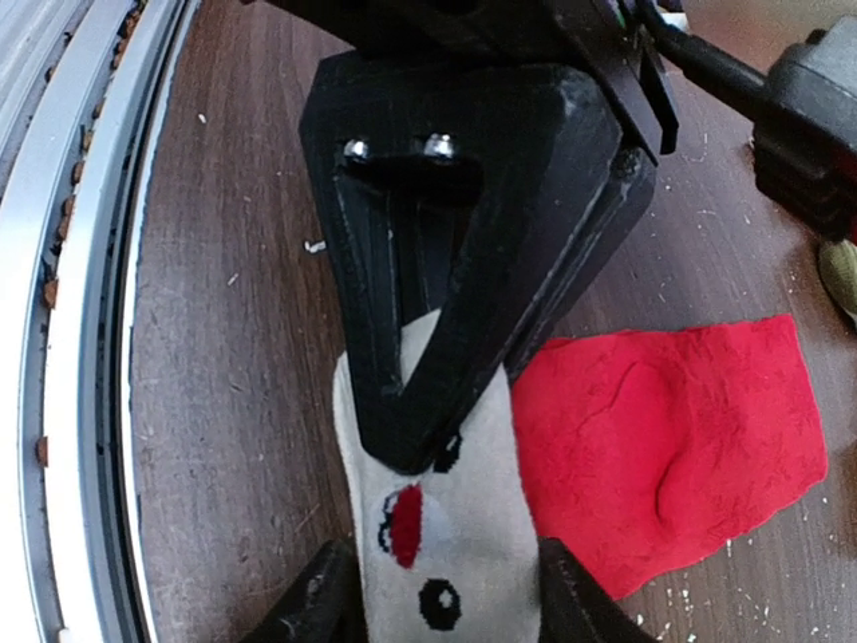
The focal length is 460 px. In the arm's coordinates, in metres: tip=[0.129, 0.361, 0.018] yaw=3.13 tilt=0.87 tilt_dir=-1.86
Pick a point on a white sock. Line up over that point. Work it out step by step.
White sock: at (447, 545)
Spot straight below the gripper: (441, 563)
Error right in the picture ≈ -0.004 m
Error up in the picture ≈ 0.005 m
Picture right, in the arm's axes = (cos(yaw), sin(yaw)) = (cos(3.13), sin(3.13)) = (-1.000, 0.012)
Picture up, in the arm's axes = (-sin(yaw), cos(yaw)) = (-0.012, -1.000)
Move = error right × picture right + error up × picture up = -0.004 × (-1.000, 0.012) + 0.005 × (-0.012, -1.000) = (0.004, -0.005) m
New position = tip + move = (0.129, 0.361) + (0.004, -0.005) = (0.133, 0.356) m
Length of the move = √(0.004² + (-0.005)²) = 0.006 m
Lined up before moving (within 0.02 m)? 0.006 < 0.02, so yes
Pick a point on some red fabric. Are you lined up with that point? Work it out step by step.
Red fabric: at (664, 442)
Spot straight below the gripper: (441, 563)
Error right in the picture ≈ 0.072 m
Error up in the picture ≈ 0.027 m
Picture right, in the arm's axes = (cos(yaw), sin(yaw)) = (cos(3.13), sin(3.13)) = (-1.000, 0.012)
Picture up, in the arm's axes = (-sin(yaw), cos(yaw)) = (-0.012, -1.000)
Move = error right × picture right + error up × picture up = 0.072 × (-1.000, 0.012) + 0.027 × (-0.012, -1.000) = (-0.072, -0.026) m
New position = tip + move = (0.129, 0.361) + (-0.072, -0.026) = (0.057, 0.335) m
Length of the move = √((-0.072)² + (-0.026)²) = 0.077 m
Lined up (within 0.02 m)? 0.077 ≥ 0.02, so no
